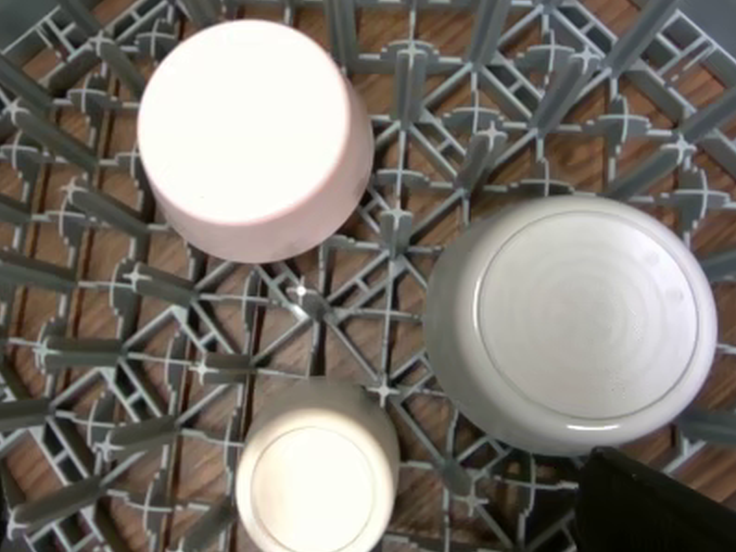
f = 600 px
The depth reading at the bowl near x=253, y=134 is 261 mm.
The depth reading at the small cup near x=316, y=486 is 217 mm.
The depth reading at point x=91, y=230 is 342 mm.
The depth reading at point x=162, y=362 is 328 mm.
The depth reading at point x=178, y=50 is 265 mm.
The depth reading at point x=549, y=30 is 343 mm.
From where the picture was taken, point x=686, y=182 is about 330 mm away.
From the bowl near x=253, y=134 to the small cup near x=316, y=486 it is 149 mm.
